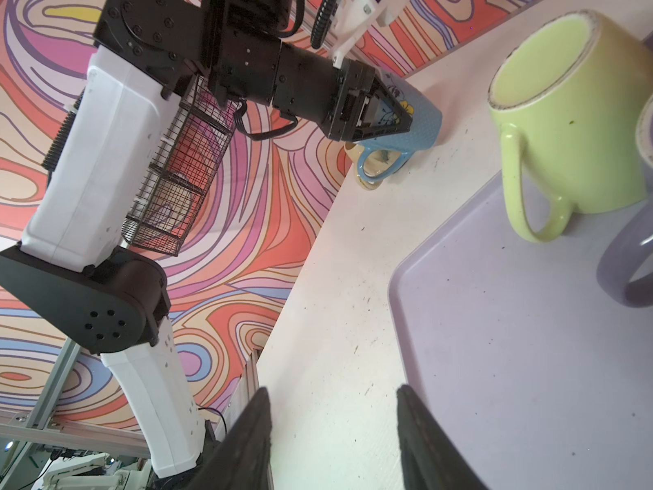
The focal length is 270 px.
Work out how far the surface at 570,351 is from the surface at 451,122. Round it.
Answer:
Around 12 inches.
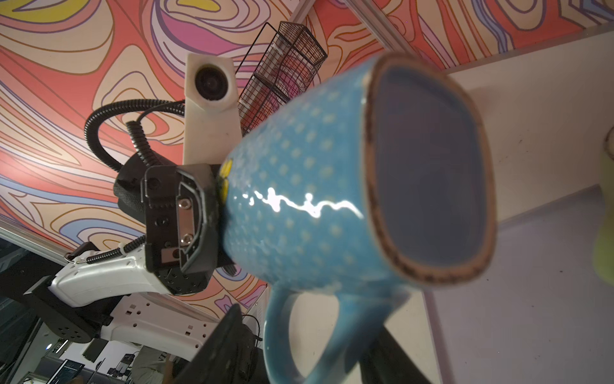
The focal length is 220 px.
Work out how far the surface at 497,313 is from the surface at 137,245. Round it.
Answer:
Around 17 inches.
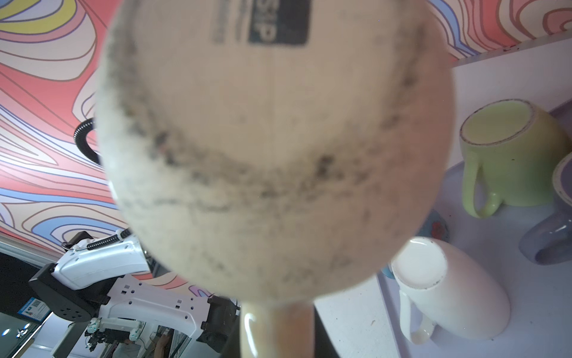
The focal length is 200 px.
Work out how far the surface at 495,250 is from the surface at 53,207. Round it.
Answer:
Around 39 inches.
